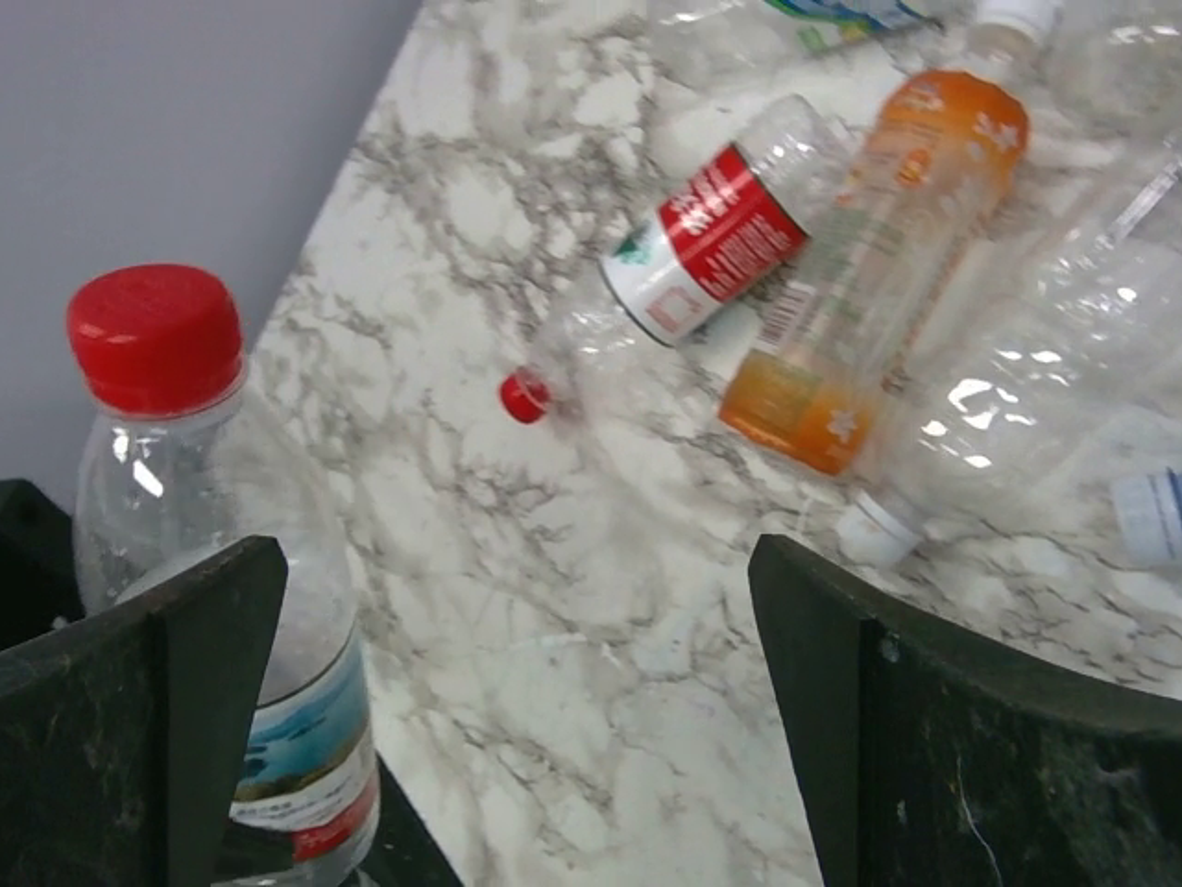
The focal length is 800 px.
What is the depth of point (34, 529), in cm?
24.3
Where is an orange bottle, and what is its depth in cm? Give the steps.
Position in the image: (942, 148)
Edges: (844, 186), (963, 253)
Size in pixels = √((963 - 844)² + (253 - 186)²) = 137 px
Actual size ≈ 5.8 cm
Depth = focal length × actual size / size in pixels = 800 × 5.8 / 137 = 33.9 cm
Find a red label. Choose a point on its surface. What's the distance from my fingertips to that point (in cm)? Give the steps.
Where the fingertips would meet: pixel (512, 548), depth ≈ 14.9 cm
Red label: pixel (735, 235), depth ≈ 38.6 cm
Ahead = object depth - fingertip depth = 38.6 - 14.9 = 23.7 cm
Right of the fingertips ≈ 9.7 cm
Down from the fingertips ≈ -12.1 cm
Distance = √(ahead² + right² + down²) = √(23.7² + 9.7² + (-12.1)²) = 28.3 cm
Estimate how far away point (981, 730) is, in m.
0.073
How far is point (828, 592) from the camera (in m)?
0.111
